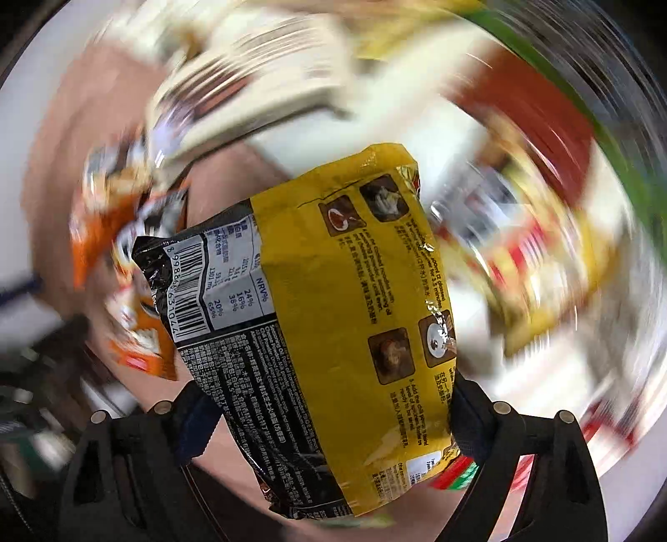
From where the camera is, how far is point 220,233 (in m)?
0.070

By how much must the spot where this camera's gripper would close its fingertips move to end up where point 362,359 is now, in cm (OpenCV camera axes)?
(0.8, -1.6, -6.2)

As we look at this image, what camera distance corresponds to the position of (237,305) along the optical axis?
0.219 feet

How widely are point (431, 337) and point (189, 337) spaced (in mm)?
70

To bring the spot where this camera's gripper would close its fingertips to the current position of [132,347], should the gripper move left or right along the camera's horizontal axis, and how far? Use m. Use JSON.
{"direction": "left", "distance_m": 0.123}

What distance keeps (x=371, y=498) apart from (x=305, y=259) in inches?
3.27

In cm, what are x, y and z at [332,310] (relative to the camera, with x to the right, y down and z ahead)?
(0.1, 0.7, 6.7)

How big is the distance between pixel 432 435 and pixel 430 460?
0.039 feet

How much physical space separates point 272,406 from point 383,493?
0.051m

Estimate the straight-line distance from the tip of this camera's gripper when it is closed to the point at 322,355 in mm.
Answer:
65

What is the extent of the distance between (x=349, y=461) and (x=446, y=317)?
52mm

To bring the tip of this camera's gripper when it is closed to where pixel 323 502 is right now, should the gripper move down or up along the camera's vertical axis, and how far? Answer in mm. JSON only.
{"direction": "down", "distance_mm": 38}

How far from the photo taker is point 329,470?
64mm

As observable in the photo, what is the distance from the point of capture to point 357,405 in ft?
0.215

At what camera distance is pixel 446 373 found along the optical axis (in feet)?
0.222

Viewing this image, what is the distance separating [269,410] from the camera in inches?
2.55

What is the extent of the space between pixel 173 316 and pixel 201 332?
11mm

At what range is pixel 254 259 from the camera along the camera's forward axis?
0.068 m

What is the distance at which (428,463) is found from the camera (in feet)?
0.218

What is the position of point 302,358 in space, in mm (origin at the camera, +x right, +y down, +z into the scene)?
(-8, 20, 67)

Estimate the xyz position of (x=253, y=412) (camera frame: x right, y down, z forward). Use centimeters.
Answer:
(-2.2, 3.7, 6.4)

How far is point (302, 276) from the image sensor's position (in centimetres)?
6.7
